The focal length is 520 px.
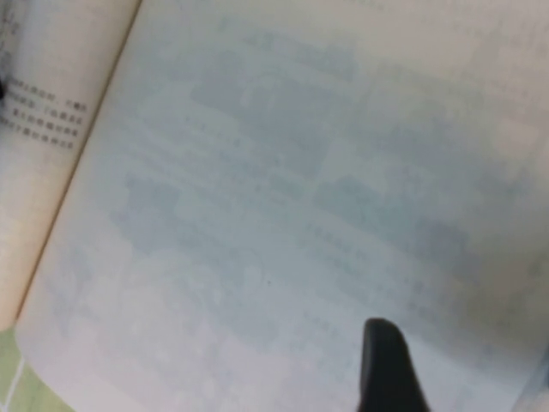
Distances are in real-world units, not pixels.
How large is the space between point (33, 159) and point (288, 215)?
3.89 inches

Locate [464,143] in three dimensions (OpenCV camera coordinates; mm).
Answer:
(49, -19, 133)

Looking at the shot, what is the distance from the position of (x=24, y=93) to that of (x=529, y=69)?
15.9 cm

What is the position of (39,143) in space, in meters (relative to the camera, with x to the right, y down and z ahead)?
(-0.084, -0.026, 0.188)

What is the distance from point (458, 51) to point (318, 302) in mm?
77

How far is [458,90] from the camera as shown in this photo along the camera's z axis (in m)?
0.135

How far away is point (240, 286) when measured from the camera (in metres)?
0.163

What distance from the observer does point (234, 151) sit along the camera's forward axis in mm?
168

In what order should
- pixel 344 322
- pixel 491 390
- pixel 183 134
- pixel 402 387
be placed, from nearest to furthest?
pixel 402 387, pixel 491 390, pixel 344 322, pixel 183 134

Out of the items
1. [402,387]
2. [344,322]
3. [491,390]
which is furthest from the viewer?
[344,322]

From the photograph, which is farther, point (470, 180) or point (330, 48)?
point (330, 48)

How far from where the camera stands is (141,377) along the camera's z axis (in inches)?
7.09

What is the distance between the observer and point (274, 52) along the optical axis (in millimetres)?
164

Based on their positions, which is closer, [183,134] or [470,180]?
[470,180]

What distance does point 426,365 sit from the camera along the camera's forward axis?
13.4 centimetres

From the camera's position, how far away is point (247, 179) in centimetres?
16.5

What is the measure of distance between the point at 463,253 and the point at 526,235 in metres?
0.015

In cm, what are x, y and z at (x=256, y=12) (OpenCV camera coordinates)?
(-0.5, -6.6, 16.8)

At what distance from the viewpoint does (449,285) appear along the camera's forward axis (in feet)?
0.434

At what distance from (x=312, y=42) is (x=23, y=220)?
12.5cm

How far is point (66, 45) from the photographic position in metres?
0.182

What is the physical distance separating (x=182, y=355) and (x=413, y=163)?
0.096 m

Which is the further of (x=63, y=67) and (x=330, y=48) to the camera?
(x=63, y=67)
